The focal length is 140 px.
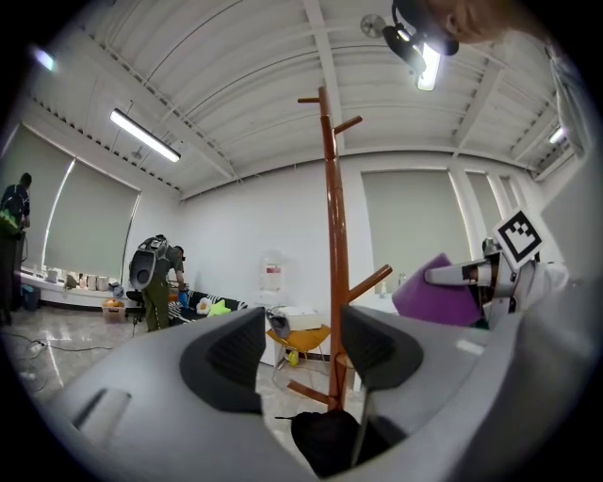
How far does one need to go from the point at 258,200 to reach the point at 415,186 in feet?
7.741

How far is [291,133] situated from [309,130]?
0.797 feet

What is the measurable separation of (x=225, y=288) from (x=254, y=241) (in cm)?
88.9

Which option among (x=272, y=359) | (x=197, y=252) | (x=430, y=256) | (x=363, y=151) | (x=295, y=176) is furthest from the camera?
(x=197, y=252)

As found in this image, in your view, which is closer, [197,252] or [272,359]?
[272,359]

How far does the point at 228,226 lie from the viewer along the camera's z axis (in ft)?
7.259

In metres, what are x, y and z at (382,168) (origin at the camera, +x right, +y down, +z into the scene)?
(1.123, -1.034, 1.751)

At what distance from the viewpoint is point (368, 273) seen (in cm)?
151.0

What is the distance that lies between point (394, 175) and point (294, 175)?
1489 millimetres

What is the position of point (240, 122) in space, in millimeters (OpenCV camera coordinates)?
(-812, -1504, 1419)

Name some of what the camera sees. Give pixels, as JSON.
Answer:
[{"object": "person", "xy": [152, 283]}]

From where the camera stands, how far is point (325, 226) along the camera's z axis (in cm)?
175.9

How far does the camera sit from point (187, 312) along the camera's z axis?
160.7 centimetres

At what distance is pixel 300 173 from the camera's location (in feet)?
6.697

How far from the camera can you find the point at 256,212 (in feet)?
6.894

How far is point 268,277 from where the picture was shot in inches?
61.15

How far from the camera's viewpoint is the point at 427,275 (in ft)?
0.590

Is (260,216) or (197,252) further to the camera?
(197,252)
